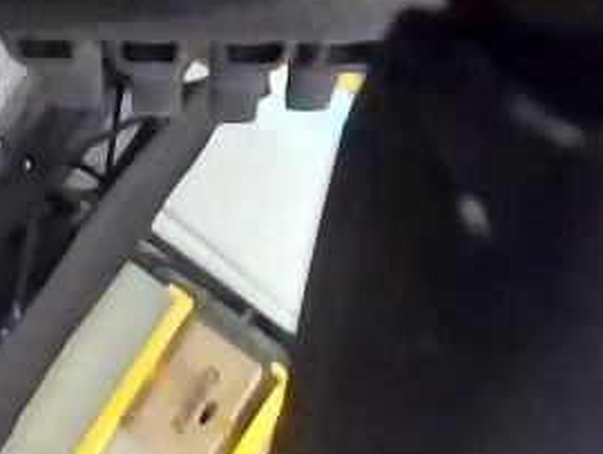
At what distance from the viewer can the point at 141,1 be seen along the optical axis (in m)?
0.059

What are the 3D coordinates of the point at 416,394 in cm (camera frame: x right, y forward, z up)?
(0.8, 5.4, -1.3)

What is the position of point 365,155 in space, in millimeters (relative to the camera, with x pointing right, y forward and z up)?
(5, 55, 5)

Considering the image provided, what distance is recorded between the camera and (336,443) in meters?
0.061

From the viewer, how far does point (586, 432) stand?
4.9 cm

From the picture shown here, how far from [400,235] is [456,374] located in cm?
1.0

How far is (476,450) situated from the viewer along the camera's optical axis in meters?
0.052

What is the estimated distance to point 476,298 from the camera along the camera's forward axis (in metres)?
0.050

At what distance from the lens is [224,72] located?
0.346 feet

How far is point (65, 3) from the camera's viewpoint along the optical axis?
0.060 m

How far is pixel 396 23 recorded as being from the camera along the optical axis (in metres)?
0.054

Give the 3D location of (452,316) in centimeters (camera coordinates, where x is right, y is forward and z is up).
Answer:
(1.1, 5.1, -0.6)

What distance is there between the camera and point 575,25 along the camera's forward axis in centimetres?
4.9
